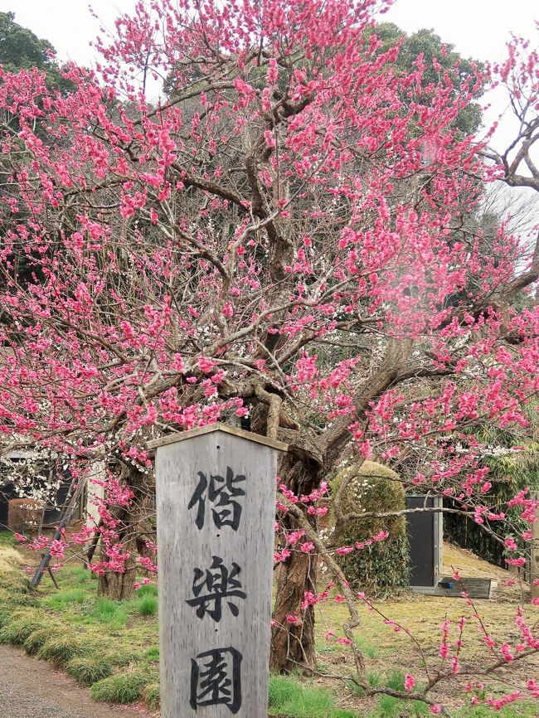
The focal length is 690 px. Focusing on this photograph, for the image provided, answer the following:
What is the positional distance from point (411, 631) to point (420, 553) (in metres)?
2.45

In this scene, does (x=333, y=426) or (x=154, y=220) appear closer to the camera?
(x=154, y=220)

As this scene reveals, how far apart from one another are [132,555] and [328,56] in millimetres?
5353

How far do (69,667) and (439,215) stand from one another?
573 centimetres

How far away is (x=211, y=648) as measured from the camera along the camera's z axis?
10.0 ft

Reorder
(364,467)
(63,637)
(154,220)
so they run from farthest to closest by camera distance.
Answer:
(364,467) → (63,637) → (154,220)

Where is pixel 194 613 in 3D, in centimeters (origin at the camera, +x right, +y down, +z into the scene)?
(-33, 113, 306)

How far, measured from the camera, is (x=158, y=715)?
5234 mm

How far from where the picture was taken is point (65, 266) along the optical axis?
806 cm

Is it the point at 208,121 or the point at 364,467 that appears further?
the point at 364,467

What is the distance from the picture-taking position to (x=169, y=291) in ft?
14.8

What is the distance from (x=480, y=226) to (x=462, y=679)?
5.63m

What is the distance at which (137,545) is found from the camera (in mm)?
9430

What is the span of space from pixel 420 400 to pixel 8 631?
5.01m

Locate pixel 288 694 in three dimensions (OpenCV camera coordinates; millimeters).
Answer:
(141, 2422, 4980)

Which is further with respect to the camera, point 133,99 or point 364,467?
point 364,467

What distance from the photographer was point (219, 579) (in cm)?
309

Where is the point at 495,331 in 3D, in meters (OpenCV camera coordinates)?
(1.85, -0.23, 5.66)

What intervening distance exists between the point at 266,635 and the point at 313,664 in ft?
9.16

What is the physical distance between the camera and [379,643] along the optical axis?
6.93m

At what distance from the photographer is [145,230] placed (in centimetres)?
1138

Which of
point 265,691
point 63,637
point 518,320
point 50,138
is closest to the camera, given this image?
point 265,691

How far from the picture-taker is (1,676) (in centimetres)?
629
